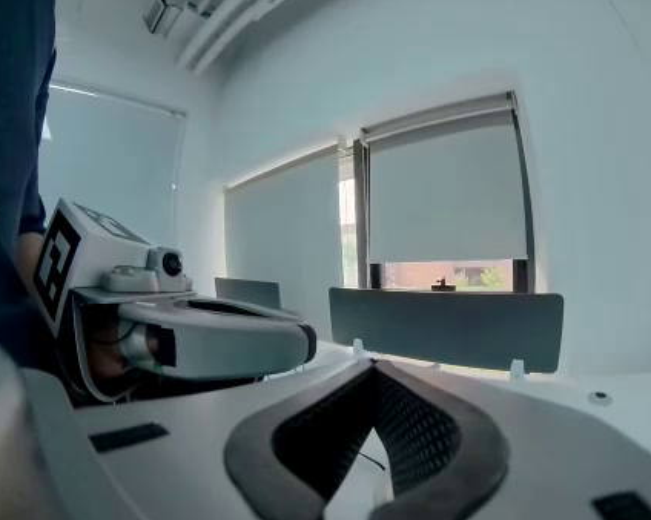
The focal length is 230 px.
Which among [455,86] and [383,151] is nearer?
[455,86]

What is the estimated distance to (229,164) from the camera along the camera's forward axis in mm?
1666

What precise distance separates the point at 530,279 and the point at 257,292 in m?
1.340

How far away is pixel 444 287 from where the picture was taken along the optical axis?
97.6 cm

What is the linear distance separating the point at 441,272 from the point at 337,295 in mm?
502

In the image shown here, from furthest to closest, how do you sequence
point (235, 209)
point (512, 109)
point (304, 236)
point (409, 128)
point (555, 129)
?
point (235, 209), point (304, 236), point (409, 128), point (512, 109), point (555, 129)

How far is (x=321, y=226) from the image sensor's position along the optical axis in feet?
4.136

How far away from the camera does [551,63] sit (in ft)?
1.259

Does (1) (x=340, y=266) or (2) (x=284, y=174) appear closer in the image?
(1) (x=340, y=266)

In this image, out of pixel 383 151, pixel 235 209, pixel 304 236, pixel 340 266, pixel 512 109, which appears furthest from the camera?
pixel 235 209

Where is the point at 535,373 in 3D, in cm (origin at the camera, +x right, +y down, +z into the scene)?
(59.8, 35.6, 47.3)

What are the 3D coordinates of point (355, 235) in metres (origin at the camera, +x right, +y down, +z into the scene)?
(0.153, -0.128, 1.197)

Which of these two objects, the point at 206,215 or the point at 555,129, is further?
the point at 206,215

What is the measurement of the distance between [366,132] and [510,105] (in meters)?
0.688

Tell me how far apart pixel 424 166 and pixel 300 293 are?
0.978 metres

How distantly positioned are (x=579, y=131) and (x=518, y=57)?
0.358 metres

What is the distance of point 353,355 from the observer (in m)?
0.874

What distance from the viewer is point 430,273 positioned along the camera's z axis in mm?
1024

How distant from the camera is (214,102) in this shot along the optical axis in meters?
1.837

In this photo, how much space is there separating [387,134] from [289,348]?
1136 millimetres

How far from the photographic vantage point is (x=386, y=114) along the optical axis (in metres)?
0.935

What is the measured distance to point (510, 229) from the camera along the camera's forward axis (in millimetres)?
703

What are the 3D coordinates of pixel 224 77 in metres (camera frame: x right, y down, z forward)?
(-1.043, -1.694, 1.853)
